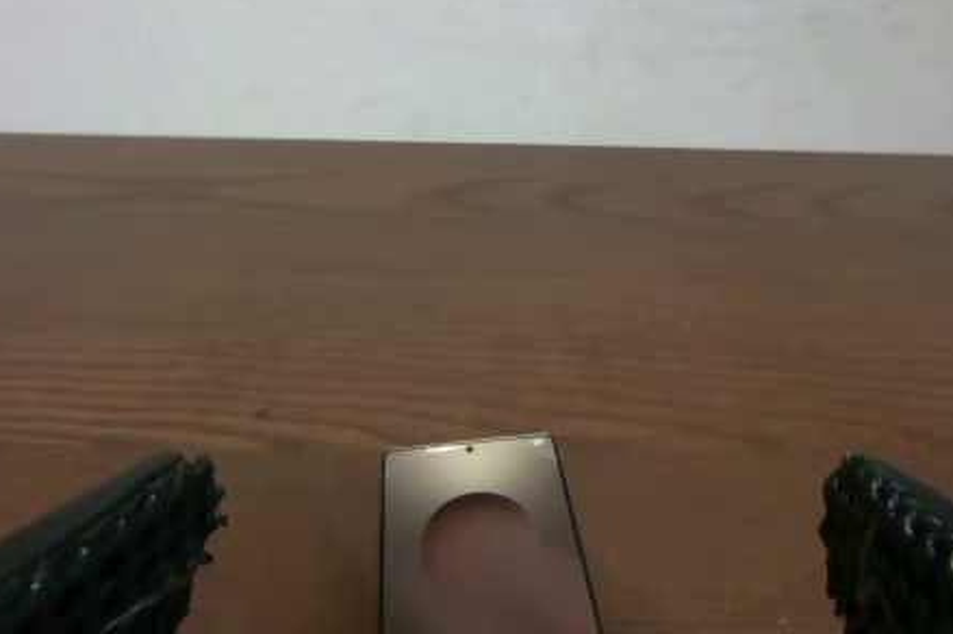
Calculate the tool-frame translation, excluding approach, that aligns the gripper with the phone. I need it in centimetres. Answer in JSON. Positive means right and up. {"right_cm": -1.4, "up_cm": -15.5}
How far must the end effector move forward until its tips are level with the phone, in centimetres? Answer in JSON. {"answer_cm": 11.3}
